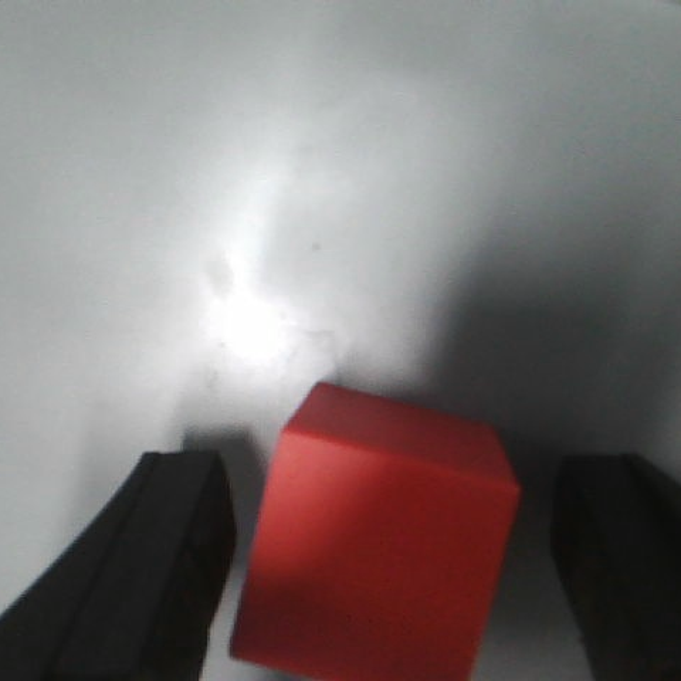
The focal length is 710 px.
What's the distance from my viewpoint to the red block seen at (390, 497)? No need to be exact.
10 cm
